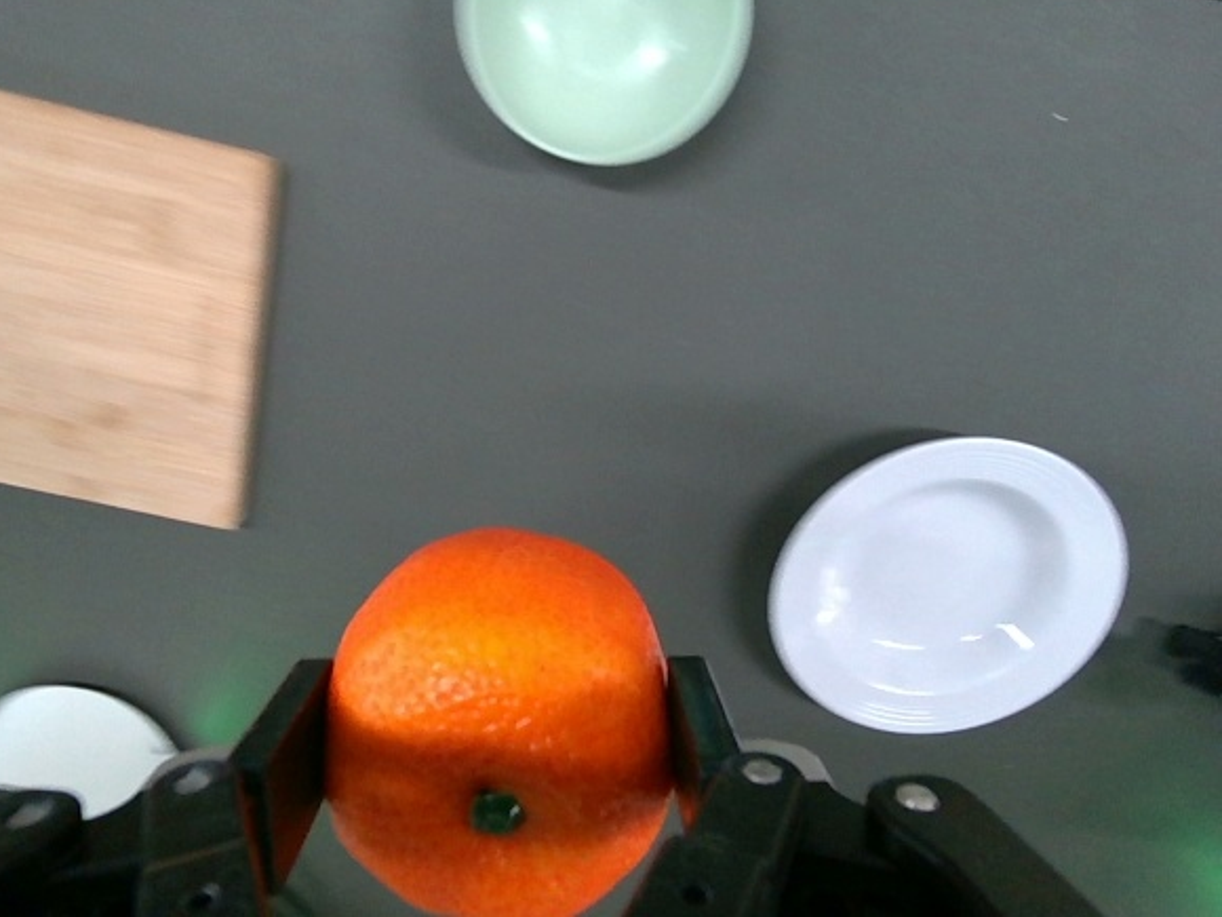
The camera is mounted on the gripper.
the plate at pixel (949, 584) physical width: 22.2 centimeters
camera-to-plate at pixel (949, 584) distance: 53.9 centimeters
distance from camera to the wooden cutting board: 47.1 centimeters
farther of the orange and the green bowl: the green bowl
